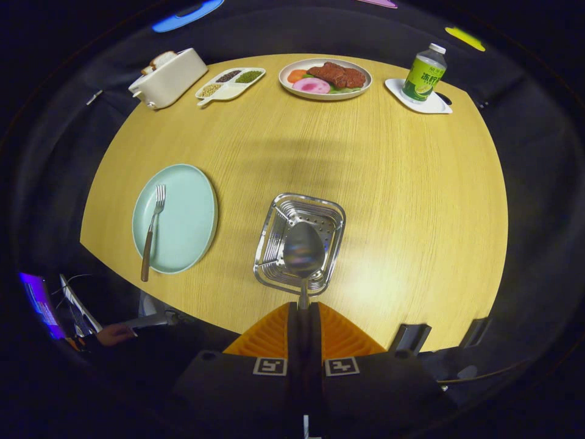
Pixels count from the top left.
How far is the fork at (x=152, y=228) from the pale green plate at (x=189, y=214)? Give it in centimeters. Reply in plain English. That's roughly 9.6cm.
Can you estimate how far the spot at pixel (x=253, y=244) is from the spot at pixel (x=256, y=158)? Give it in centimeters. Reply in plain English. It's about 16.5cm.
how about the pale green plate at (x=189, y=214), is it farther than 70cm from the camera no
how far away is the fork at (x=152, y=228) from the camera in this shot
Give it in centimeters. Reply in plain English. 31.5cm from the camera.
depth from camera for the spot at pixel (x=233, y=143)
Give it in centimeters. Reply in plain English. Looks like 33.8cm.
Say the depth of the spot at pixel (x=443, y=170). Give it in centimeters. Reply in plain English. Roughly 25.8cm from the viewpoint.
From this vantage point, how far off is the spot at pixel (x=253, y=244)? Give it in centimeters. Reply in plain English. Roughly 29.8cm.
